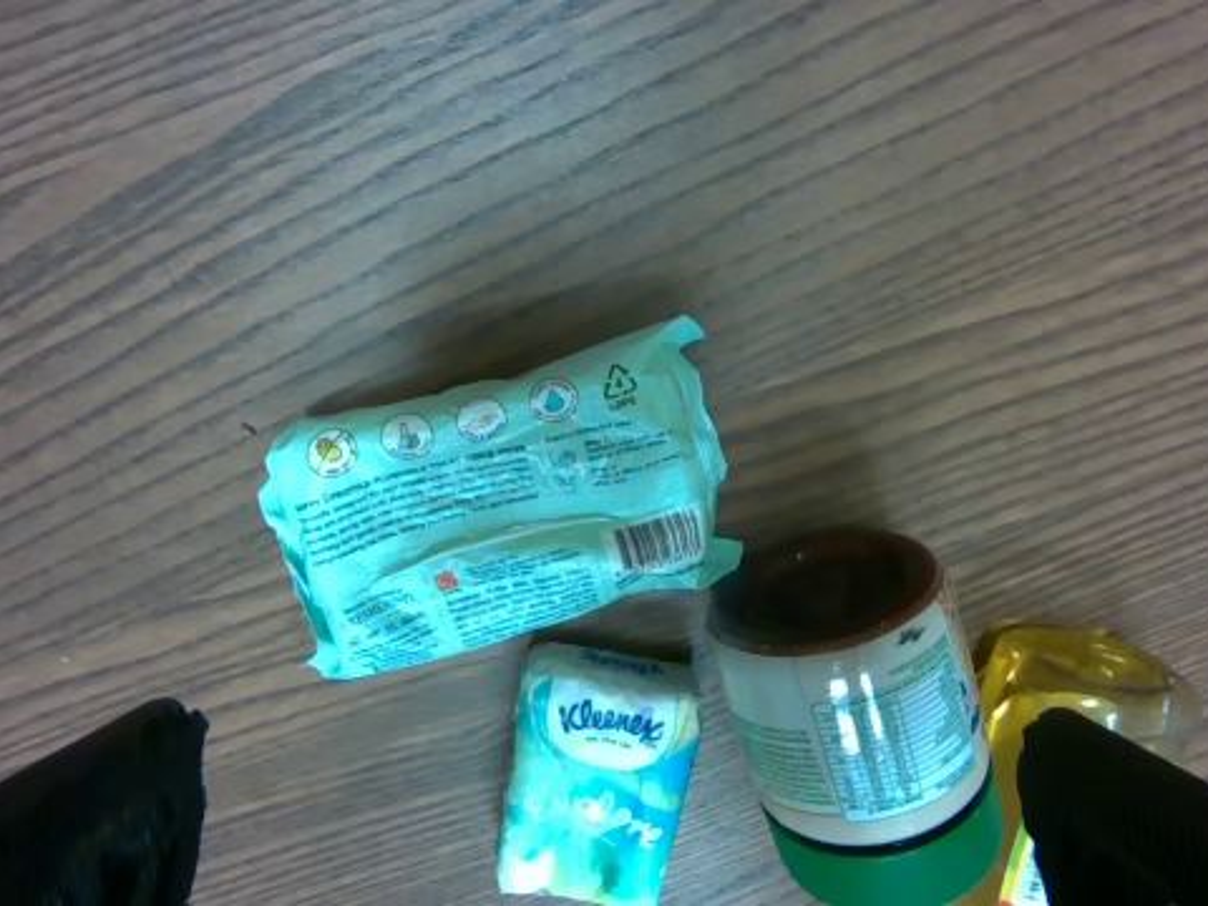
<question>Compared to 0.032 m, is the teal packet seen at (492, 504) wider? Write 1 for yes and 0 for no.</question>
<answer>1</answer>
<question>how long the teal packet seen at (492, 504) in real life
In m, please.</question>
<answer>around 0.120 m</answer>
